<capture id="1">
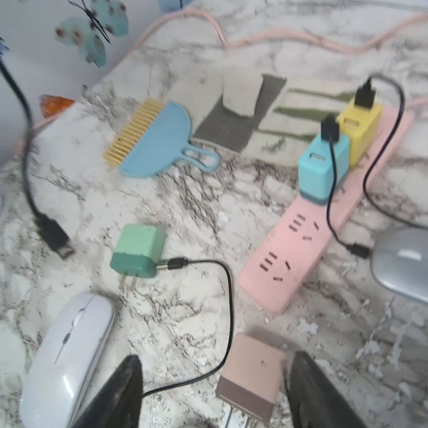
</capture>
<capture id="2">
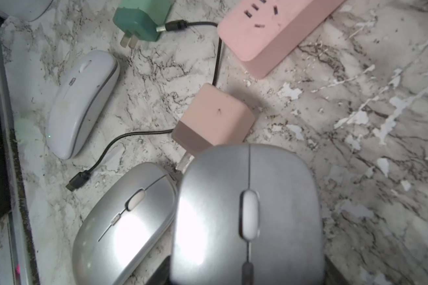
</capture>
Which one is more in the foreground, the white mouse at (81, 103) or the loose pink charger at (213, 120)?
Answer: loose pink charger
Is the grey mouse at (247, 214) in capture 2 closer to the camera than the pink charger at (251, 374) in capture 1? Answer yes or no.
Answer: Yes
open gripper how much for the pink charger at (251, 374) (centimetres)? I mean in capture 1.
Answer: 4.1
